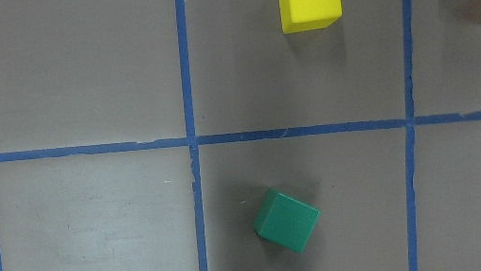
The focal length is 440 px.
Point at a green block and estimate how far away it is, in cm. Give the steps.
Pixel: (286, 221)
Edge pixels: (276, 242), (295, 199)
Span in pixels = √((295 - 276)² + (242 - 199)²) = 47 px
Actual span ≈ 4.9 cm
Distance from the camera = focal length × actual span / span in pixels = 440 × 4.9 / 47 = 45.9 cm
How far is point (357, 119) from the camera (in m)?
0.49
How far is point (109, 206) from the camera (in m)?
0.50
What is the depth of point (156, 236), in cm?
50.7
